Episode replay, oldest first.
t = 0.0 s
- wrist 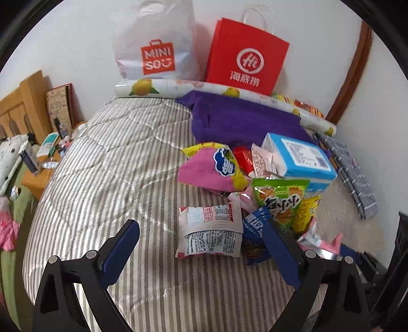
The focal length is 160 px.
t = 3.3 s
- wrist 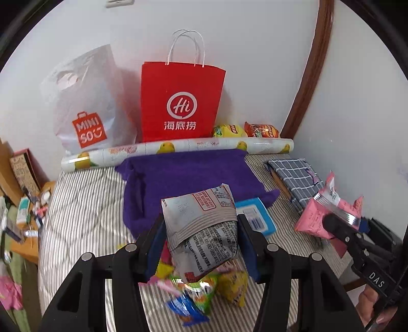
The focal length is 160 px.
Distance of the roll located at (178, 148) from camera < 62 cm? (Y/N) Y
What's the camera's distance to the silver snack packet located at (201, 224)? About 9.7 cm
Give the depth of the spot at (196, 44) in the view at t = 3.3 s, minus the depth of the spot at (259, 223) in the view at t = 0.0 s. 20.0 cm
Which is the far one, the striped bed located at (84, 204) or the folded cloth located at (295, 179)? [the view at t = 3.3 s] The folded cloth
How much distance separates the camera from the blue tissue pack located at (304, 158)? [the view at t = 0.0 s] About 22.4 cm
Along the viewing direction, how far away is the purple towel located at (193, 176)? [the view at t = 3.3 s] About 42.7 cm
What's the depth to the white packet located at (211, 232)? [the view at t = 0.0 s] About 15.2 cm
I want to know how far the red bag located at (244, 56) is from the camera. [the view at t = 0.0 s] About 34.5 cm
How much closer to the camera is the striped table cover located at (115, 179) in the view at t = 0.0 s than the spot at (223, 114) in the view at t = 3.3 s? 39.0 cm
